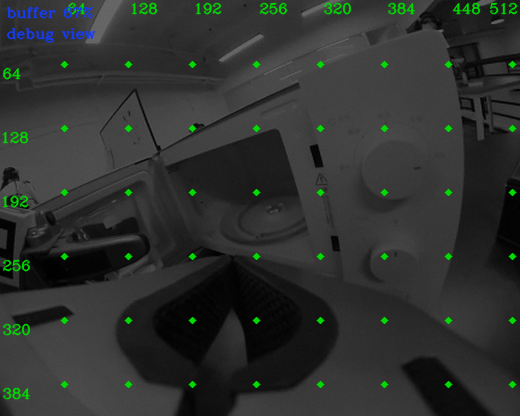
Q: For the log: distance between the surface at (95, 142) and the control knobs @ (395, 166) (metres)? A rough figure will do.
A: About 3.8 m
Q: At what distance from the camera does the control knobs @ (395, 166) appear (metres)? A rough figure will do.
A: About 0.1 m
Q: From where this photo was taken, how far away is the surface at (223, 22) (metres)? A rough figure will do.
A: About 2.9 m
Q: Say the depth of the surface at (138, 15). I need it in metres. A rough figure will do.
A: About 1.6 m
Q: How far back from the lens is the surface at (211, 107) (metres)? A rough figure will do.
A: About 4.5 m
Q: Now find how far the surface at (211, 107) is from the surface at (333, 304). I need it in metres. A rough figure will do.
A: About 5.4 m
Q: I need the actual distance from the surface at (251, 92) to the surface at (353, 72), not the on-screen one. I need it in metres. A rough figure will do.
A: About 5.6 m
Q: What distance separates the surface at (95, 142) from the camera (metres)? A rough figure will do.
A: About 2.3 m
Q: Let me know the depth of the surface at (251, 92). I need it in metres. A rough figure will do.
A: About 4.6 m
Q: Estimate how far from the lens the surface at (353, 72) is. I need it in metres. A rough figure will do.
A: About 0.1 m
